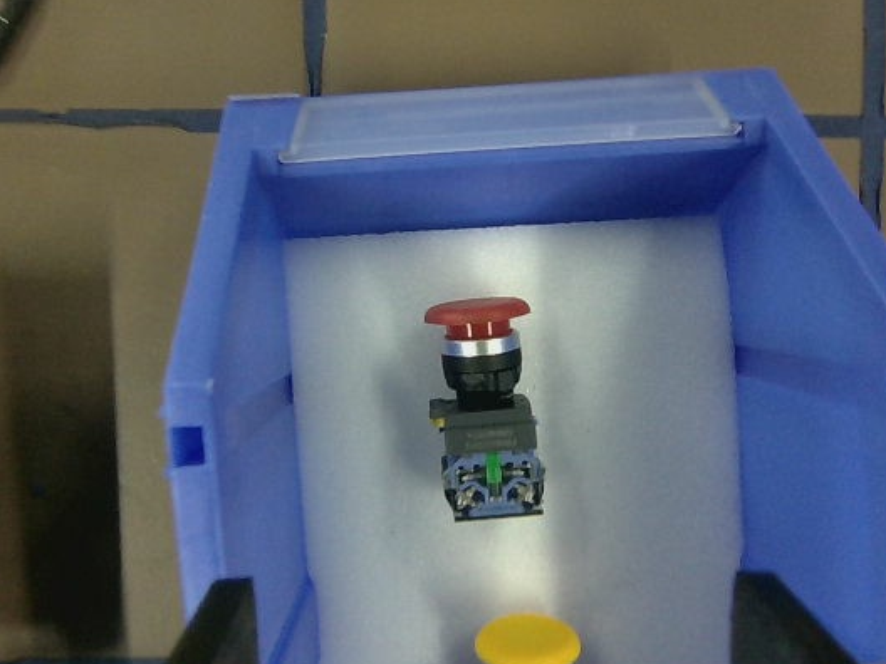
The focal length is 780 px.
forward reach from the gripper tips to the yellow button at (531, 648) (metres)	0.13
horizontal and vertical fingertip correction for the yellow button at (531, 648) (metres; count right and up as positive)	(+0.03, -0.08)
